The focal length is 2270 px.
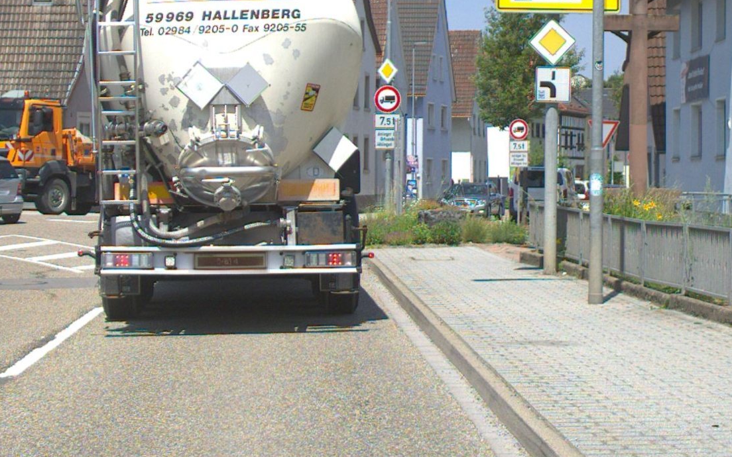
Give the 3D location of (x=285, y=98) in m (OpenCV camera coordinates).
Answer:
(-0.70, -1.12, 19.65)

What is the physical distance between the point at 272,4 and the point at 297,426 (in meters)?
7.06

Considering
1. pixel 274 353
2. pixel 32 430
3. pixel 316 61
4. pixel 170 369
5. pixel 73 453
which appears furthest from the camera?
pixel 316 61

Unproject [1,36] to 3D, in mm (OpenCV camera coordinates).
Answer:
(-11525, -6025, 71693)

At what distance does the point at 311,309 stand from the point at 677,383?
383 inches

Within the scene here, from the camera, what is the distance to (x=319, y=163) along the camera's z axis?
66.4 feet

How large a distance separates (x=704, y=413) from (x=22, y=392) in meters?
4.96

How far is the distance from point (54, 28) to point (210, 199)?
5307 cm

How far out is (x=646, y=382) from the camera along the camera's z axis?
14474mm

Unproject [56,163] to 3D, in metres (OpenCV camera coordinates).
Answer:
(-7.91, -1.64, 57.92)

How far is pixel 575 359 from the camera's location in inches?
641

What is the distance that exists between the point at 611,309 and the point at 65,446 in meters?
9.88

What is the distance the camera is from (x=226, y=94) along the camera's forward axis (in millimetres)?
19471

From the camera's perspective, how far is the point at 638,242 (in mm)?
24136

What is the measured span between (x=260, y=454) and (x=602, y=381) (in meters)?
3.21

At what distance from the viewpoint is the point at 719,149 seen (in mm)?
55189

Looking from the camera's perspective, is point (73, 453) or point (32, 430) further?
point (32, 430)

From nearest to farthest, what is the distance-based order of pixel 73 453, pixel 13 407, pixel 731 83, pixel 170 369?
pixel 73 453 < pixel 13 407 < pixel 170 369 < pixel 731 83

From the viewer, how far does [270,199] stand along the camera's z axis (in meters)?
20.1

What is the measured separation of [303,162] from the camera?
19922 mm

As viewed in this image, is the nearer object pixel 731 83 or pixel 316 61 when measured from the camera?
pixel 316 61

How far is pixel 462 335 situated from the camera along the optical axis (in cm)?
1859

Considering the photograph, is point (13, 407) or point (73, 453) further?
point (13, 407)
